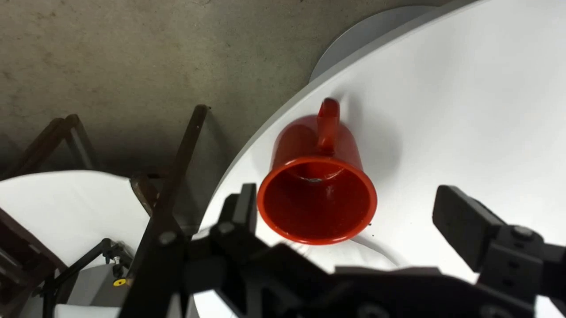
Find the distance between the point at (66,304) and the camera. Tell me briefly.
I'd estimate 42.9in.
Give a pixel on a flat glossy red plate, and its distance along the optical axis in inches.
This photo doesn't show any flat glossy red plate.
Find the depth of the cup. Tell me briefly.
It's roughly 11.0in from the lens.
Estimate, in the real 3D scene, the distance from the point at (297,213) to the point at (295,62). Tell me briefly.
Around 31.9in.
